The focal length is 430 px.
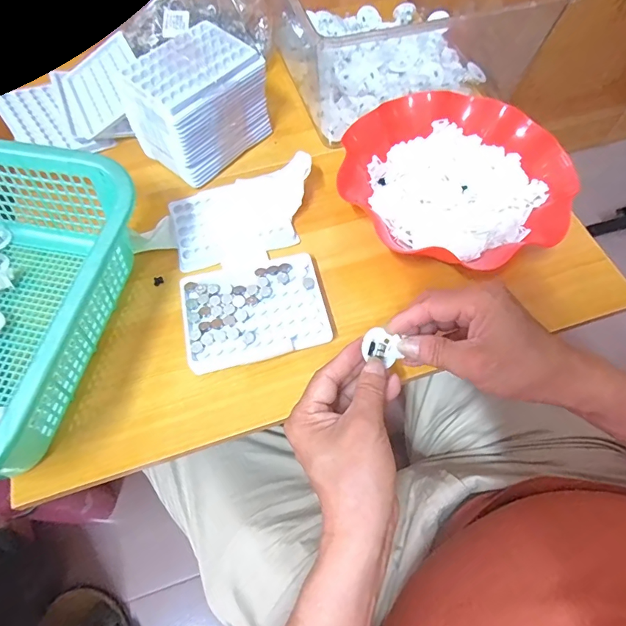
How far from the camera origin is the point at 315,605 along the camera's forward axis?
253mm

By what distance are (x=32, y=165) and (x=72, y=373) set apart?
0.20 m

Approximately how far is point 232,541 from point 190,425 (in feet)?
0.36

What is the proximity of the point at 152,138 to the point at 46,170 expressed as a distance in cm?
12.1

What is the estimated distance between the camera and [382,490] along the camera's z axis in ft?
0.89

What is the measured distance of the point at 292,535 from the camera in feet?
1.23

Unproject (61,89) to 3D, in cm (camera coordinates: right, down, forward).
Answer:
(-32.1, -28.6, 54.6)

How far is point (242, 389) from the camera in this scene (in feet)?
1.28

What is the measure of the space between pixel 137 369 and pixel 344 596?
0.856 ft

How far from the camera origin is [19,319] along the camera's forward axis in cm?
41.6

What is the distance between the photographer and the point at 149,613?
0.76 m

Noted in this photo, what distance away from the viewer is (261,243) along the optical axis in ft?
1.50

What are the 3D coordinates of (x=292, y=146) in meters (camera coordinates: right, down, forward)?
(-0.026, -0.208, 0.535)

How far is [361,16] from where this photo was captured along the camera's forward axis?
63.0cm

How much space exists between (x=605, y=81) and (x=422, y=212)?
106.3 centimetres

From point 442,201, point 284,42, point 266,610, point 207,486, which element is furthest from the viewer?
point 284,42

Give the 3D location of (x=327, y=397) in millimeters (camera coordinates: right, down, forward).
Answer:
(11, 62, 315)

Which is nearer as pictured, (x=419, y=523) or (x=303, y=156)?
(x=419, y=523)

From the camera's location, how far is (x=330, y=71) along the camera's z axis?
1.770ft

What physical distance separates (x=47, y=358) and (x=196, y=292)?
14.8cm

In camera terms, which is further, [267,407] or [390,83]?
[390,83]

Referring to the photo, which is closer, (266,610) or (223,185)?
(266,610)

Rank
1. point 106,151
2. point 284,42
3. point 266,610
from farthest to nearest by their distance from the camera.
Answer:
1. point 284,42
2. point 106,151
3. point 266,610
